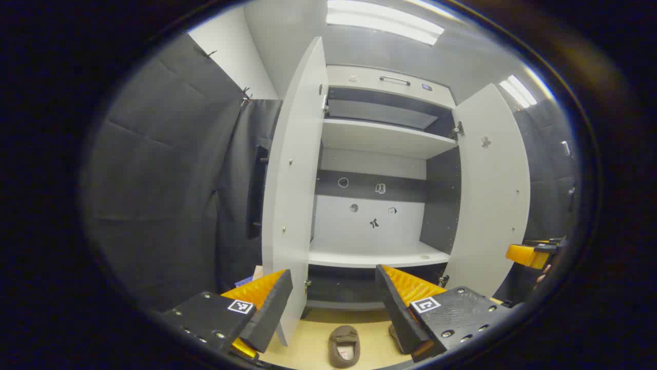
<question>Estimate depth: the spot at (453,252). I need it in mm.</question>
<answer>390 millimetres</answer>
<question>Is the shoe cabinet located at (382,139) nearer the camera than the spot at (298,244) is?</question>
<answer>No</answer>
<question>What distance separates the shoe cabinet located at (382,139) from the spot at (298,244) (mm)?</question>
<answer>484 millimetres</answer>
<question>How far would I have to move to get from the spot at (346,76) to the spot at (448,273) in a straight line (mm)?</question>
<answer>931 millimetres</answer>
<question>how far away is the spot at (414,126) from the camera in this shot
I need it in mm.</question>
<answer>736 millimetres</answer>
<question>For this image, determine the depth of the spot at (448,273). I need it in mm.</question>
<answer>368 millimetres</answer>
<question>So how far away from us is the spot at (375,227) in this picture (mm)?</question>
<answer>645 millimetres</answer>
